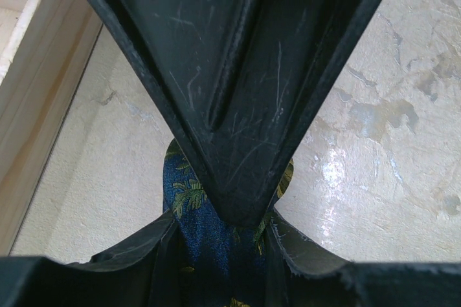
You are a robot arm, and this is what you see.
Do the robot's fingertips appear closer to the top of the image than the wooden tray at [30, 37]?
no
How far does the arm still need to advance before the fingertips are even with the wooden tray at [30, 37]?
6 centimeters
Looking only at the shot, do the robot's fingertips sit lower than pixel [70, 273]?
no
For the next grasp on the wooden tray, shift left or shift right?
left
